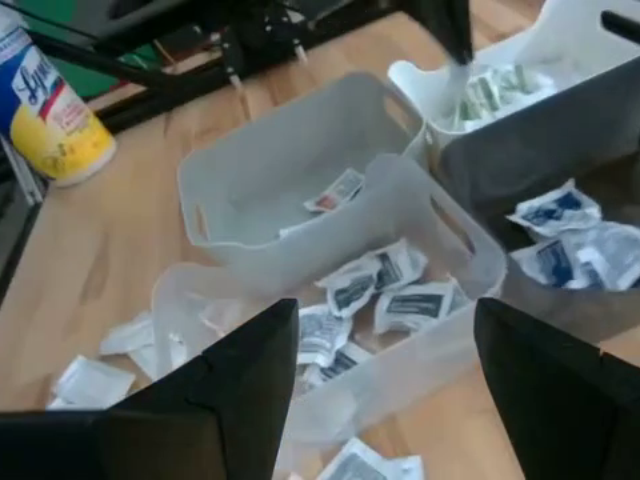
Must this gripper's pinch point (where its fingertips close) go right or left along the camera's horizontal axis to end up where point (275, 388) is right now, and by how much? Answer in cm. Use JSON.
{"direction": "left", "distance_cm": 2.7}

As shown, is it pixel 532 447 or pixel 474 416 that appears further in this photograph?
pixel 474 416

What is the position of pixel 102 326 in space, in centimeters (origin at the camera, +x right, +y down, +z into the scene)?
(-19.9, 7.9, 41.1)

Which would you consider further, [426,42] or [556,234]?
[426,42]

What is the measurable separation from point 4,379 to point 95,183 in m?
0.286

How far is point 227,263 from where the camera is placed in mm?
317

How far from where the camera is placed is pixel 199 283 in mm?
314

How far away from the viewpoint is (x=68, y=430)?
0.120 feet

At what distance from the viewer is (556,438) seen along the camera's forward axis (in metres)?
0.069

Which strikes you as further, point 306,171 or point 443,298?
point 306,171

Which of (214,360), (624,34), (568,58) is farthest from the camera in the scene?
(568,58)

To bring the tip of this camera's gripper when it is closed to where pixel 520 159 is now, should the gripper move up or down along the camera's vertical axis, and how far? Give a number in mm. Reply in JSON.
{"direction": "up", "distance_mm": 79}

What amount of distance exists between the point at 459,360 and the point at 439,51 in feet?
1.426

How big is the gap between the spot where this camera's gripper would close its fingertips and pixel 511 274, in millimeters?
134

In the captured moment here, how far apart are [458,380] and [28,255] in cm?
52.1

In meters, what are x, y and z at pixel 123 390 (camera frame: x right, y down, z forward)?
(-0.152, 0.116, 0.345)

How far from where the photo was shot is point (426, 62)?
0.534 metres

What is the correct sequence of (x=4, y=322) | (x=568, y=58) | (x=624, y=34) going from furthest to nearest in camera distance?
(x=4, y=322) → (x=568, y=58) → (x=624, y=34)

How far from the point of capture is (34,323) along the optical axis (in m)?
0.449

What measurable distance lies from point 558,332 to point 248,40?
2.197ft

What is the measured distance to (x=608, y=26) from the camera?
1.147 feet

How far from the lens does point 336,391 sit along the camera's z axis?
0.684 ft

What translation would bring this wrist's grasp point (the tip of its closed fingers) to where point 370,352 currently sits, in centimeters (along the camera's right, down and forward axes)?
(1.5, 5.7, 18.0)

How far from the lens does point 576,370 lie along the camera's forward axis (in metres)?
0.065

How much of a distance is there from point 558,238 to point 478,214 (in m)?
0.065

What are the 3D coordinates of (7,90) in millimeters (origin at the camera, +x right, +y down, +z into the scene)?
(-362, -175, 528)

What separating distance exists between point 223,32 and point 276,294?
0.487 metres
